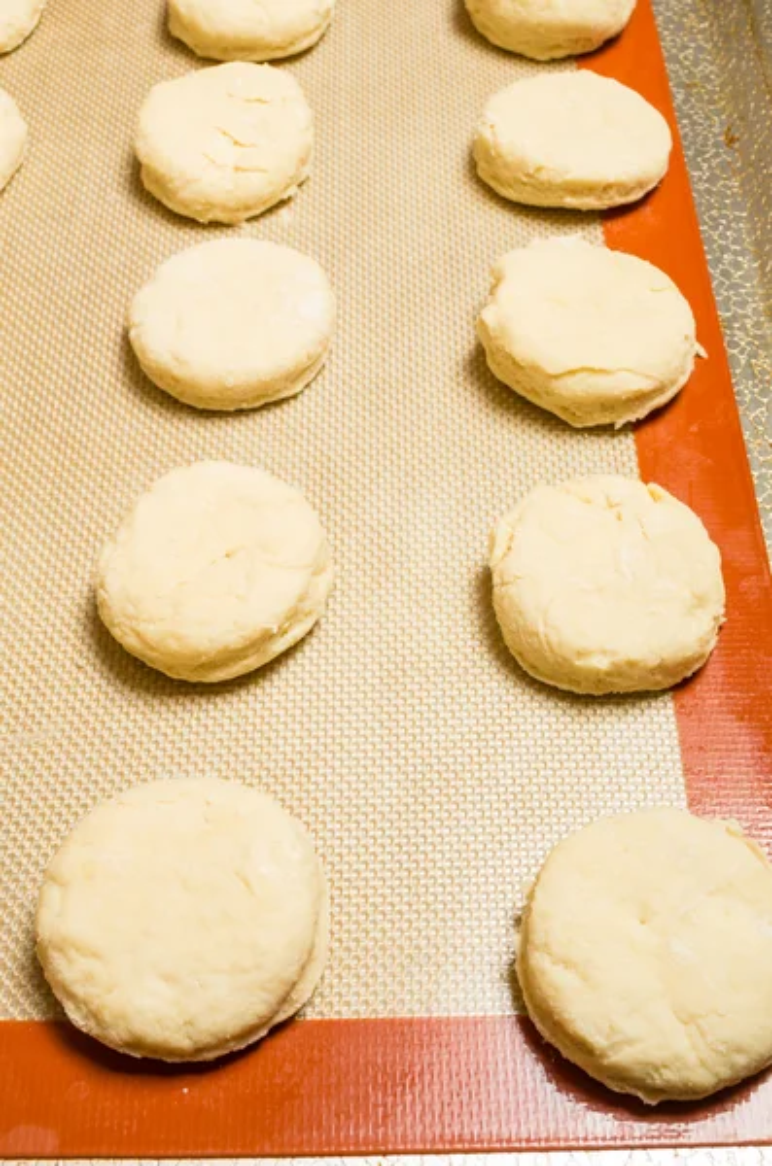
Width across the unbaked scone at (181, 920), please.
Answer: 0.061m
